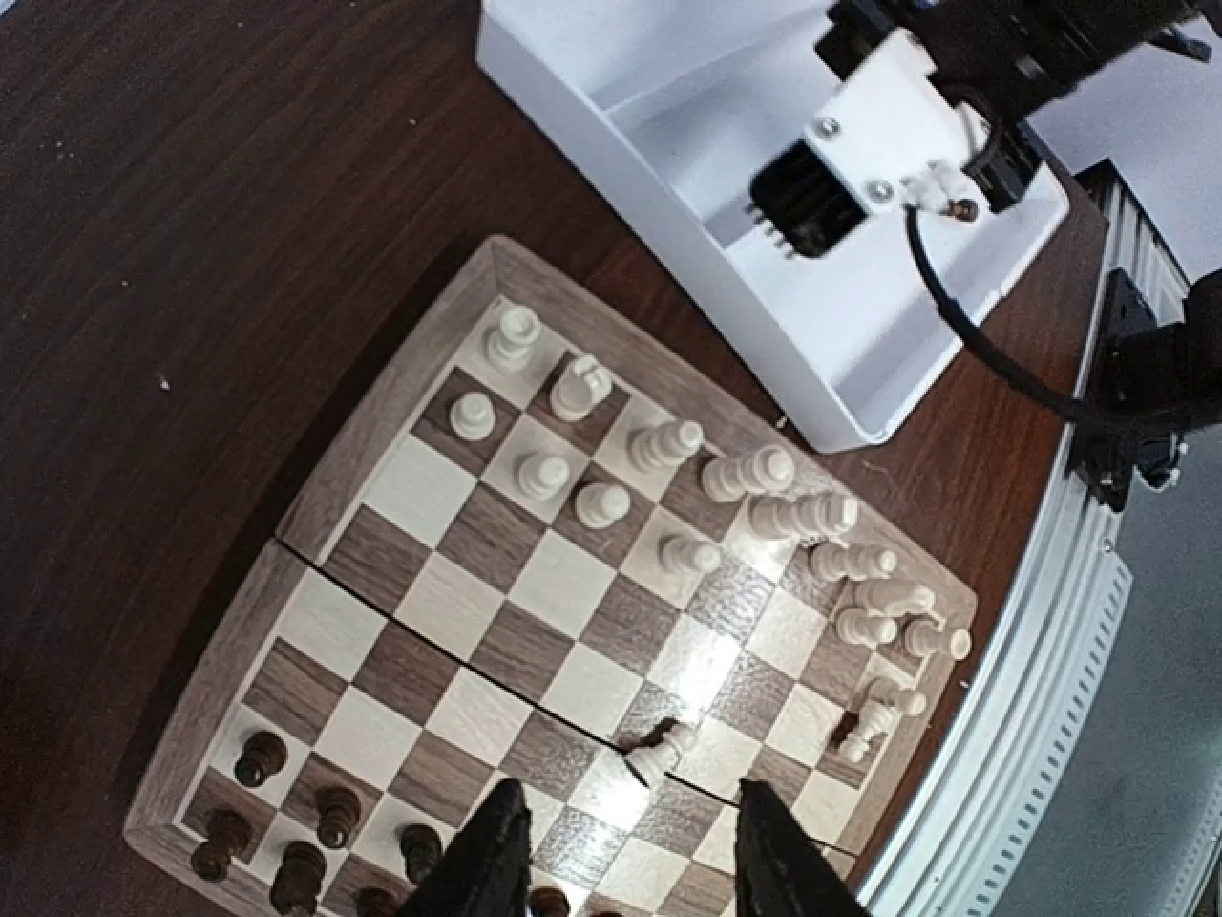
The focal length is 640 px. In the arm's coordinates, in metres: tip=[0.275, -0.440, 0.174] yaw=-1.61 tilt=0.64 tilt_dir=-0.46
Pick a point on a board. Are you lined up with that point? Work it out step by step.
Board: at (455, 629)
Where the gripper would land if lowered vertically: (526, 678)
Error right in the picture ≈ -0.026 m
Error up in the picture ≈ 0.018 m
Picture right, in the arm's axes = (cos(yaw), sin(yaw)) = (cos(-1.61), sin(-1.61)) = (-0.039, -0.999)
Picture up, in the arm's axes = (-sin(yaw), cos(yaw)) = (0.999, -0.039)
Move = error right × picture right + error up × picture up = -0.026 × (-0.039, -0.999) + 0.018 × (0.999, -0.039) = (0.019, 0.025) m
New position = tip + move = (0.275, -0.440) + (0.019, 0.025) = (0.294, -0.415) m
Distance to move = √(0.019² + 0.025²) = 0.031 m
Lined up (within 0.02 m)? 0.031 ≥ 0.02, so no
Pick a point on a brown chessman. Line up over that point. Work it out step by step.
Brown chessman: at (337, 801)
Where the gripper would land if lowered vertically: (526, 678)
Error right in the picture ≈ -0.070 m
Error up in the picture ≈ -0.046 m
Picture right, in the arm's axes = (cos(yaw), sin(yaw)) = (cos(-1.61), sin(-1.61)) = (-0.039, -0.999)
Picture up, in the arm's axes = (-sin(yaw), cos(yaw)) = (0.999, -0.039)
Move = error right × picture right + error up × picture up = -0.070 × (-0.039, -0.999) + (-0.046) × (0.999, -0.039) = (-0.043, 0.072) m
New position = tip + move = (0.275, -0.440) + (-0.043, 0.072) = (0.232, -0.368) m
Distance to move = √((-0.043)² + 0.072²) = 0.084 m
Lined up before the move (within 0.02 m)? 0.084 ≥ 0.02, so no
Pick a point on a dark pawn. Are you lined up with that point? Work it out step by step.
Dark pawn: at (231, 831)
Where the gripper would land if lowered vertically: (526, 678)
Error right in the picture ≈ -0.111 m
Error up in the picture ≈ -0.059 m
Picture right, in the arm's axes = (cos(yaw), sin(yaw)) = (cos(-1.61), sin(-1.61)) = (-0.039, -0.999)
Picture up, in the arm's axes = (-sin(yaw), cos(yaw)) = (0.999, -0.039)
Move = error right × picture right + error up × picture up = -0.111 × (-0.039, -0.999) + (-0.059) × (0.999, -0.039) = (-0.055, 0.113) m
New position = tip + move = (0.275, -0.440) + (-0.055, 0.113) = (0.220, -0.327) m
Distance to move = √((-0.055)² + 0.113²) = 0.126 m
Lined up (within 0.02 m)? 0.126 ≥ 0.02, so no
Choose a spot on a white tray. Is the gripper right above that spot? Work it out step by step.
White tray: at (669, 100)
Where the gripper would land if lowered vertically: (526, 678)
Error right in the picture ≈ 0.061 m
Error up in the picture ≈ 0.271 m
Picture right, in the arm's axes = (cos(yaw), sin(yaw)) = (cos(-1.61), sin(-1.61)) = (-0.039, -0.999)
Picture up, in the arm's axes = (-sin(yaw), cos(yaw)) = (0.999, -0.039)
Move = error right × picture right + error up × picture up = 0.061 × (-0.039, -0.999) + 0.271 × (0.999, -0.039) = (0.268, -0.072) m
New position = tip + move = (0.275, -0.440) + (0.268, -0.072) = (0.543, -0.512) m
Distance to move = √(0.268² + (-0.072)²) = 0.278 m
Lined up (within 0.02 m)? 0.278 ≥ 0.02, so no
